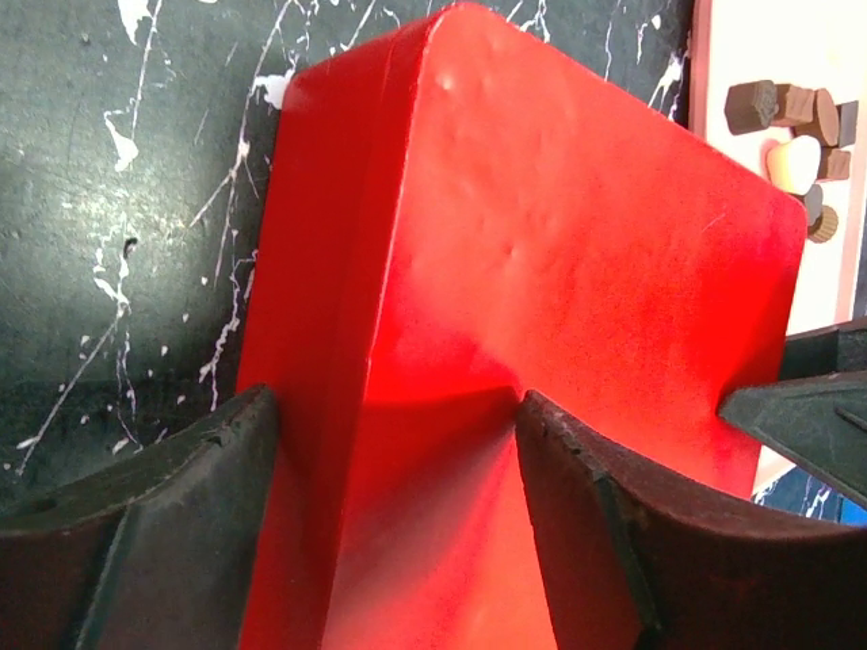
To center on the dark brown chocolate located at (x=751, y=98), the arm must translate right.
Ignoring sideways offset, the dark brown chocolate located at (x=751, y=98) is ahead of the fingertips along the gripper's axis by 8 inches.
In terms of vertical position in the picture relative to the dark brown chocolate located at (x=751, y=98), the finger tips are further down.
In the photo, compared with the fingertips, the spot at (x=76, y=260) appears higher.
